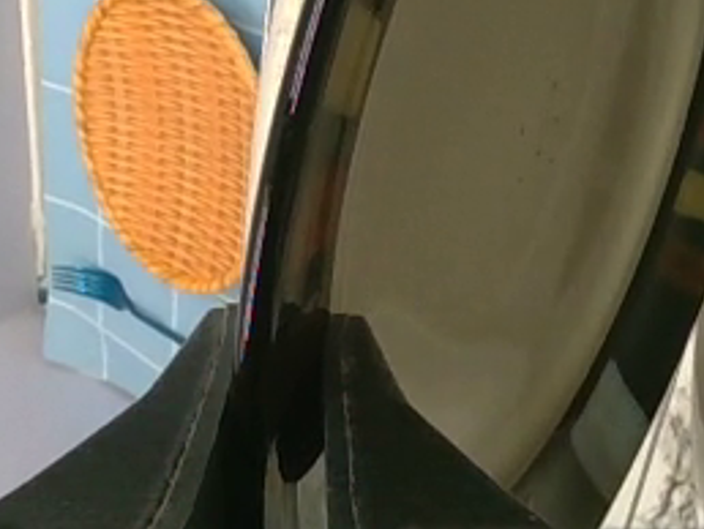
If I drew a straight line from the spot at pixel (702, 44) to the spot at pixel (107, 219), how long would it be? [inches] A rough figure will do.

19

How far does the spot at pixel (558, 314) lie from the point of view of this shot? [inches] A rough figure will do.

9

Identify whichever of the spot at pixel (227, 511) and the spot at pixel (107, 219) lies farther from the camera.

spot at pixel (107, 219)

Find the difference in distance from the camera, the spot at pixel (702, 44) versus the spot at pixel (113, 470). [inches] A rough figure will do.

6

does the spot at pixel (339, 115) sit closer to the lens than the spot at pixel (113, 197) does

Yes

